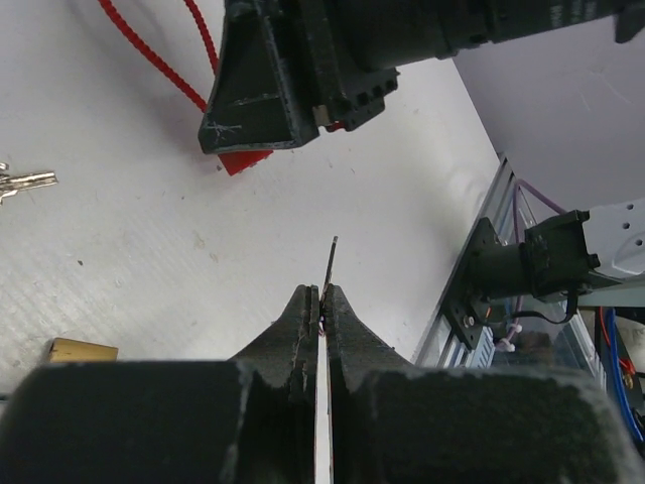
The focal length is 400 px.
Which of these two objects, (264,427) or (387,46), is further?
(387,46)

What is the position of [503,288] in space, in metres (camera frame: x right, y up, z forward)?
(0.209, -0.050, 0.456)

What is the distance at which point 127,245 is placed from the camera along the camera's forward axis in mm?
206

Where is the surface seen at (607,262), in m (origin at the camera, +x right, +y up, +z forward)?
(0.263, -0.015, 0.361)

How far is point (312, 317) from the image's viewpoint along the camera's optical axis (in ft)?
0.35

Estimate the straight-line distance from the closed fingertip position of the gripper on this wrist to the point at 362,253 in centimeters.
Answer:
19.9

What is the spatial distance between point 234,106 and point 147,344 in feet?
0.43

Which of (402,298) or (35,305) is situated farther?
(402,298)

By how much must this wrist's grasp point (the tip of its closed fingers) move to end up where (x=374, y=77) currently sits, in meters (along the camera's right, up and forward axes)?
(0.024, 0.099, 0.038)

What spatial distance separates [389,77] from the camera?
0.673 ft

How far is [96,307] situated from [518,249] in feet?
1.38

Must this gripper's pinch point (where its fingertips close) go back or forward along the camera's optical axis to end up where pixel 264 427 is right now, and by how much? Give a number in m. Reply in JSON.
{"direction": "back", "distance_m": 0.106}

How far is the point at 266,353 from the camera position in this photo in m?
0.08

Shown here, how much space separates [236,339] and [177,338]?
0.122 feet

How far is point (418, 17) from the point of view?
0.15 metres

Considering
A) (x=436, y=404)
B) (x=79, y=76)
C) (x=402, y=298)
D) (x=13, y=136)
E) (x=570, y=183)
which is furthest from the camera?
(x=570, y=183)

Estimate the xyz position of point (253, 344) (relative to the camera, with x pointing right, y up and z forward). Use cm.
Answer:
(-1.6, -2.2, 8.9)

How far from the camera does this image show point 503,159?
687 mm

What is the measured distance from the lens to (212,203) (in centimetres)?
24.8

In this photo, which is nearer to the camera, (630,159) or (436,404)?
(436,404)

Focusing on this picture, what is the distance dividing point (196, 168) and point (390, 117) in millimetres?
259

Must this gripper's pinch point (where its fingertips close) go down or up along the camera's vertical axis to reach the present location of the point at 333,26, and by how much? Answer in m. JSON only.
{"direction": "up", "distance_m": 0.104}

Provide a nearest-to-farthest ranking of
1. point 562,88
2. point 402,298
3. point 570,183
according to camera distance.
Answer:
point 402,298, point 562,88, point 570,183

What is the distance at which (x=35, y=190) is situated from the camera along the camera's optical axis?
18.2 cm

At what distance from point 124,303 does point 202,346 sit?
0.05 meters

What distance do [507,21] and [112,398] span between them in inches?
6.45

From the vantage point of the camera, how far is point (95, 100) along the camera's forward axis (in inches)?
8.27
